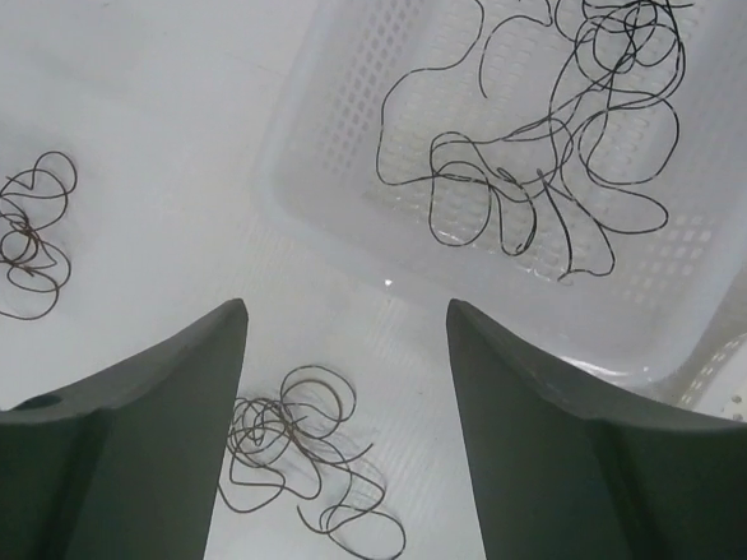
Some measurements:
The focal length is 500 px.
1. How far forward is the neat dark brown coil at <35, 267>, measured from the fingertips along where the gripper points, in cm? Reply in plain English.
Looking down the gripper's axis, the fingertips are behind the neat dark brown coil at <35, 267> by 21.3 centimeters.
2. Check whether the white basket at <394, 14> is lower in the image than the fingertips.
No.
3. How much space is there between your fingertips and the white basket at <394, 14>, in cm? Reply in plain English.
The straight-line distance between the gripper tips and the white basket at <394, 14> is 28.9 centimeters.
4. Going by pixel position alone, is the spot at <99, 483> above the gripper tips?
No.
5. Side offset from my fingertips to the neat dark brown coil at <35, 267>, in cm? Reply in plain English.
The horizontal offset in the image from the tool tip to the neat dark brown coil at <35, 267> is 30.1 centimeters left.
